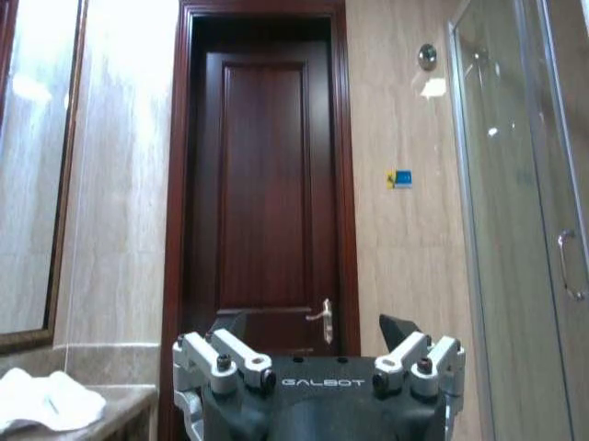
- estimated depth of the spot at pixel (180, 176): 4.1 feet
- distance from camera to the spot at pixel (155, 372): 3.7 feet
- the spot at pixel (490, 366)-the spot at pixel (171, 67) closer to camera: The spot at pixel (490, 366)
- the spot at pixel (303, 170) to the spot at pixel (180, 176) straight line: 1.7 feet
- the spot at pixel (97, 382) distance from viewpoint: 3.7 feet
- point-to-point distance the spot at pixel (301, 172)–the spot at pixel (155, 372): 2.8 feet
